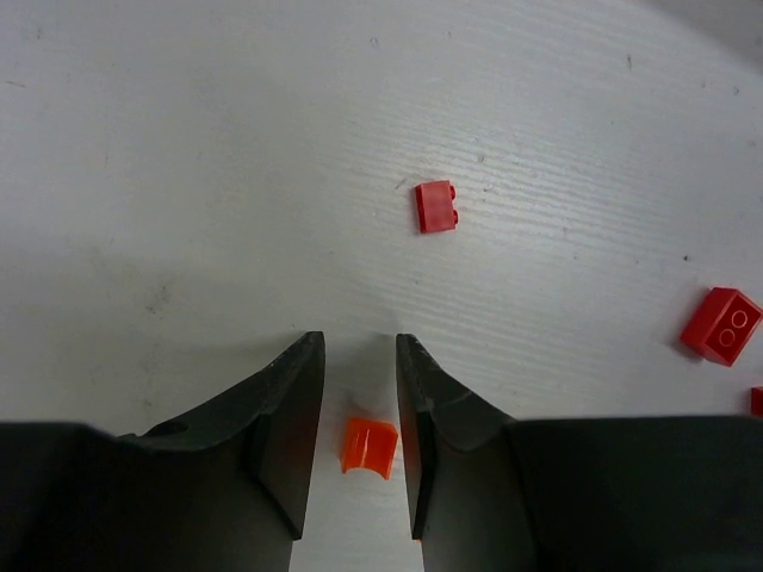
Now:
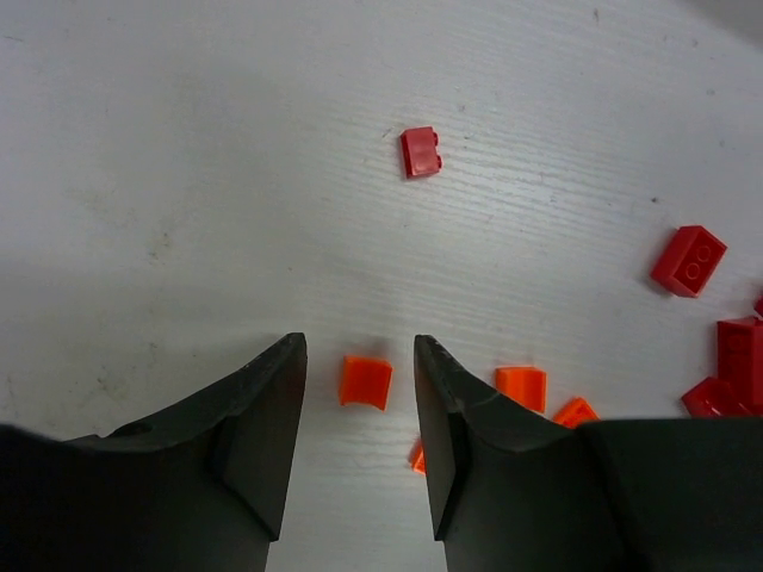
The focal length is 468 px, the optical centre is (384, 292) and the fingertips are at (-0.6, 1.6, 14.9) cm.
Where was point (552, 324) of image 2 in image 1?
[571, 387]
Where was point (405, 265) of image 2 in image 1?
[417, 321]
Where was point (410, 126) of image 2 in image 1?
[426, 179]
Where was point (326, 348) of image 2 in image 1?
[331, 409]
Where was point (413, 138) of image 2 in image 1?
[428, 193]
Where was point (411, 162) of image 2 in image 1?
[426, 217]
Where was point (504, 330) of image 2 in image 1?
[519, 394]
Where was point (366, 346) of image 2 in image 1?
[371, 409]
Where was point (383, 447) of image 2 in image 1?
[386, 513]
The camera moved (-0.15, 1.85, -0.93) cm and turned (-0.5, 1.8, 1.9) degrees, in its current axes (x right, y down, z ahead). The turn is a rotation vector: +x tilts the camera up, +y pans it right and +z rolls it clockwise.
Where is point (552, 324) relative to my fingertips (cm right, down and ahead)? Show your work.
Same point in image 1: (571, 387)
Lens distortion: small
Without the rotation = (571, 387) rotated by (0.5, -1.8, -1.9) degrees = (557, 376)
Shift in y = 376 - 324 = 52 px
Pixels from centre = 376 - 292 = 84 px
Depth = (focal length · move down - pixels from centre · move ahead) / shift = (468 · 1.85 - 84 · (-0.93)) / 52 = (865.8 - (-78.12)) / 52 = 943.92 / 52 = 18.2 cm
Right of the camera = (x - centre x) · depth / focal length = (552 - 384) · 18.2 / 468 = 6.5 cm
Down from the camera = (y - centre y) · depth / focal length = (324 - 292) · 18.2 / 468 = 1.2 cm
Offset = (right, down, depth) - fingertips = (6.5, 1.2, 18.2) - (-0.6, 1.6, 14.9) = (7.1, -0.4, 3.3) cm
Between the fingers? no
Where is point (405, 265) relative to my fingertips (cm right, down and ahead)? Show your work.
Same point in image 1: (417, 321)
Lens distortion: small
Without the rotation = (417, 321) rotated by (0.5, -1.8, -1.9) degrees = (403, 316)
Shift in y = 316 - 265 = 51 px
Pixels from centre = 316 - 292 = 24 px
Depth = (focal length · move down - pixels from centre · move ahead) / shift = (468 · 1.85 - 24 · (-0.93)) / 51 = (865.8 - (-22.32)) / 51 = 888.12 / 51 = 17.4 cm
Right of the camera = (x - centre x) · depth / focal length = (405 - 384) · 17.4 / 468 = 0.8 cm
Down from the camera = (y - centre y) · depth / focal length = (265 - 292) · 17.4 / 468 = -1.0 cm
Offset = (right, down, depth) - fingertips = (0.8, -1.0, 17.4) - (-0.6, 1.6, 14.9) = (1.4, -2.6, 2.5) cm
Between the fingers? no
